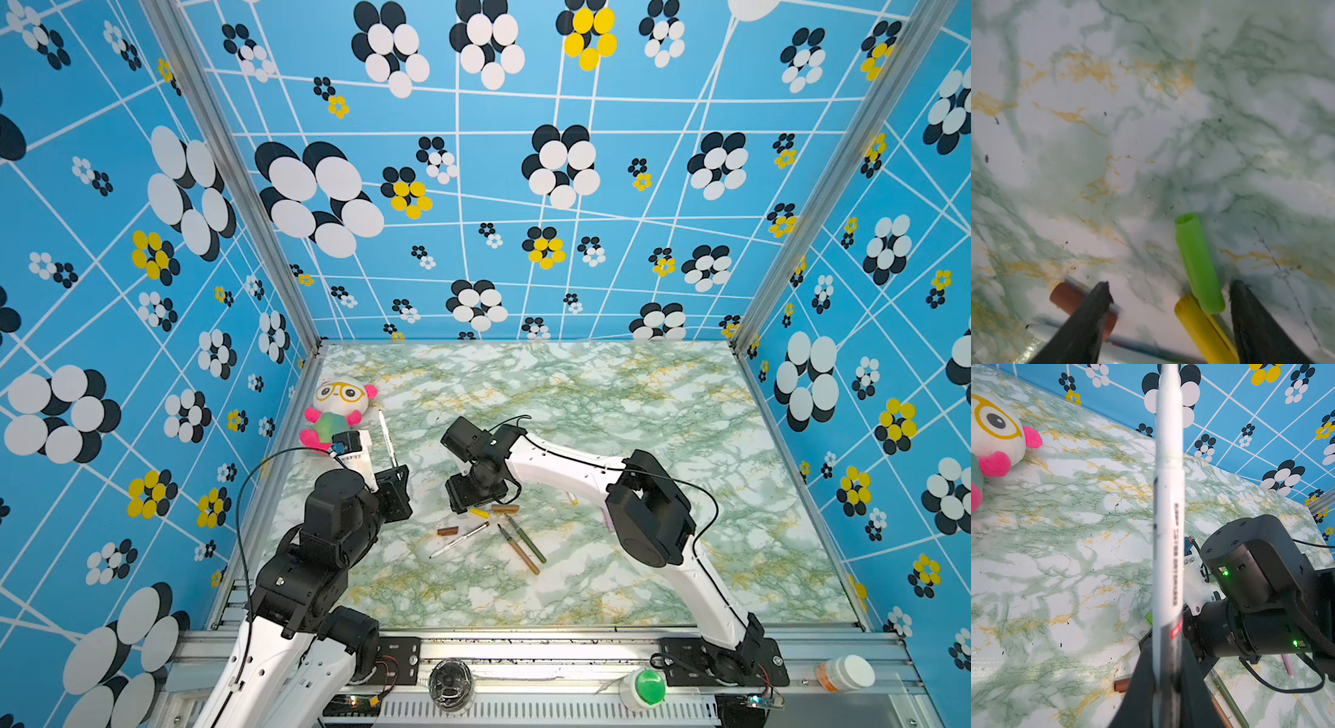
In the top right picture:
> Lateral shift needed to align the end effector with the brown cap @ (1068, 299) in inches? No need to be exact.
Roughly 2 inches left for the brown cap @ (1068, 299).
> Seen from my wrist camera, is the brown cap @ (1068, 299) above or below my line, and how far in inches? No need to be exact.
Jog 1 inch down.
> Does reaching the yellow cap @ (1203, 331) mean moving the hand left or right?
Right, as far as I can tell.
